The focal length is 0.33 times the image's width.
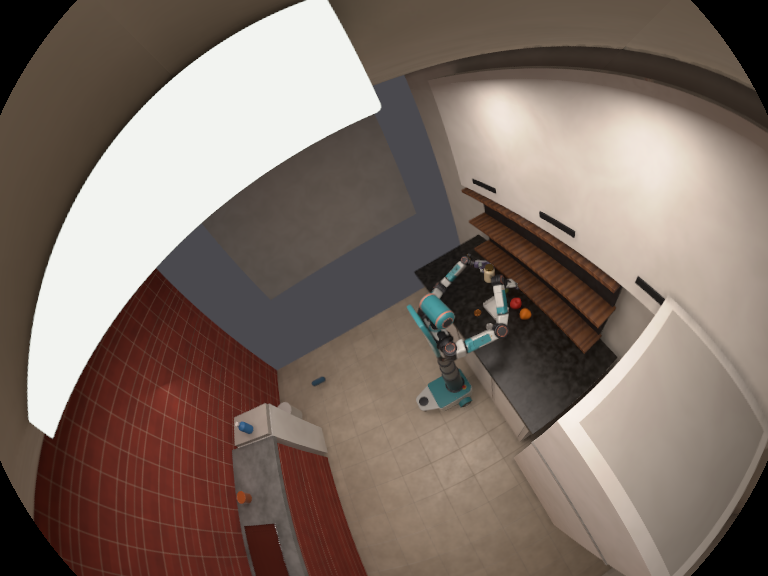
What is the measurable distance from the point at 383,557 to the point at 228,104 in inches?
119.18

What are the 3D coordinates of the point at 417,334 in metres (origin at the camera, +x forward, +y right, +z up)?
(3.193, 0.429, -0.595)

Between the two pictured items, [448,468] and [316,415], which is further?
[316,415]

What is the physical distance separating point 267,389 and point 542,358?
132.65 inches

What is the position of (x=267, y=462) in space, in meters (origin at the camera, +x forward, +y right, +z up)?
(1.703, -1.027, -1.539)

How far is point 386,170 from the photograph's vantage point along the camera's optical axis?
4380 millimetres

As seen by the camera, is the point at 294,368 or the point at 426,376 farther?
the point at 294,368

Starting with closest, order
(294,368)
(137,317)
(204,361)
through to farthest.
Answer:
(137,317) < (204,361) < (294,368)

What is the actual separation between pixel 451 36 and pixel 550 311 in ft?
6.24

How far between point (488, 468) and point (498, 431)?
1.262 feet

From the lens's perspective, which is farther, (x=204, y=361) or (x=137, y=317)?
(x=204, y=361)

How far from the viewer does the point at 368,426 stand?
8.486 feet

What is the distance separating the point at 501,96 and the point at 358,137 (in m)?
3.52

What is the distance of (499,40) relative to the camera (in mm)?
267

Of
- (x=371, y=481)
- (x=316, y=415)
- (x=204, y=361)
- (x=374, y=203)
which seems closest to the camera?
(x=371, y=481)

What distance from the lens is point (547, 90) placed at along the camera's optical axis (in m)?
0.65

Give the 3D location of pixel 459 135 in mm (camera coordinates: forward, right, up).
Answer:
(1486, 523, 1056)

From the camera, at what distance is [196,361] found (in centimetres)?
215.5

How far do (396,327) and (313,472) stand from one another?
6.918 feet

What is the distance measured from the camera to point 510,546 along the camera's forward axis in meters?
1.18

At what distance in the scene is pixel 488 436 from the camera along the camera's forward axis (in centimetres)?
203.3

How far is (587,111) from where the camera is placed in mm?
556

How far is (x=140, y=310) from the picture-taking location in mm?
1659
